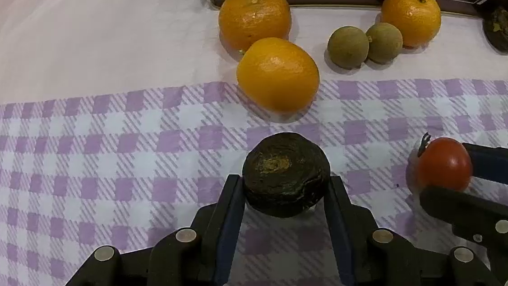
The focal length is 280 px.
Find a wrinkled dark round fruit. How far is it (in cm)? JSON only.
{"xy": [286, 180], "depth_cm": 10.8}
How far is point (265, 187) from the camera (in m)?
0.108
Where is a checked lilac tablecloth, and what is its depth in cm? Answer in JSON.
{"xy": [56, 166], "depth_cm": 12.9}
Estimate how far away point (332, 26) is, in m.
0.175
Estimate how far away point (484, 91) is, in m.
0.161
